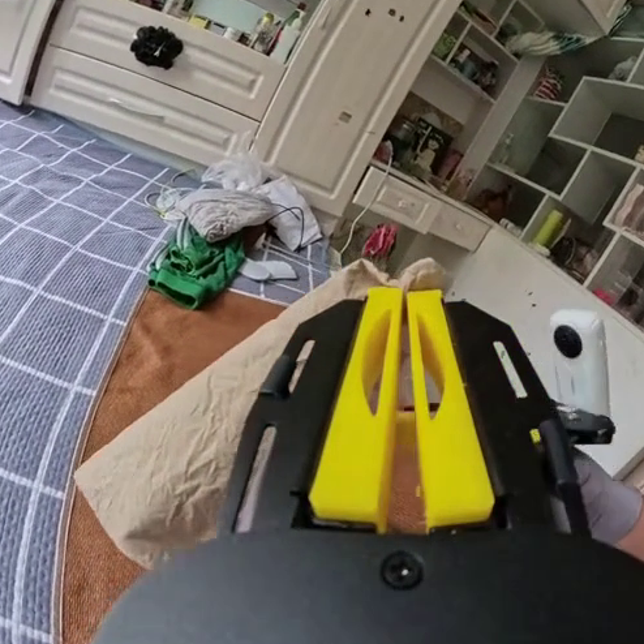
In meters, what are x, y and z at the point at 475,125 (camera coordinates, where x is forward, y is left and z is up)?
(2.568, -1.220, 1.637)

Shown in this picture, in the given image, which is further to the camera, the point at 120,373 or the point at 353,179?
the point at 353,179

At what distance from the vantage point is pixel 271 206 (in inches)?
65.42

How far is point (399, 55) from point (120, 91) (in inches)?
57.72

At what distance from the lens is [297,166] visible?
190.2cm

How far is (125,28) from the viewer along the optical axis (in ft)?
4.27

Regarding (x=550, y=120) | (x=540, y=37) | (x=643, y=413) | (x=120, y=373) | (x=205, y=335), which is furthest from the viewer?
(x=550, y=120)

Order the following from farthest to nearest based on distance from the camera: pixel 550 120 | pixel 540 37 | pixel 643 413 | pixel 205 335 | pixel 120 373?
pixel 550 120 > pixel 540 37 > pixel 643 413 > pixel 205 335 > pixel 120 373

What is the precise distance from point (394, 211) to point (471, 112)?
1.48 m

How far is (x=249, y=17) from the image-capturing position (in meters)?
1.61

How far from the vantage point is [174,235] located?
4.394 feet

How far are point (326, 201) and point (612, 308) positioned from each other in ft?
5.55

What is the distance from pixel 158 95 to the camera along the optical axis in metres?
1.55

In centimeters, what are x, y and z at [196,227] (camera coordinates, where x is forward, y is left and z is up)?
(136.2, 49.4, 34.9)

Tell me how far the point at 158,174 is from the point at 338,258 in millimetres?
1031

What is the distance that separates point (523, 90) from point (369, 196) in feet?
5.93

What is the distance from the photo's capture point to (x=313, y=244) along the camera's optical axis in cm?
181.8

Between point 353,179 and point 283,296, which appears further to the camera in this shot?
point 353,179

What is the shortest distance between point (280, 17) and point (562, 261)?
7.454 ft

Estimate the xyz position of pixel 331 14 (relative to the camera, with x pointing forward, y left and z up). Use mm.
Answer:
(1431, 35, 1505)

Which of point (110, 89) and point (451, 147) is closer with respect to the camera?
point (110, 89)

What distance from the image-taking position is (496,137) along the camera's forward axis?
255.0 centimetres

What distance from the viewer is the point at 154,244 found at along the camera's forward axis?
124.4 cm
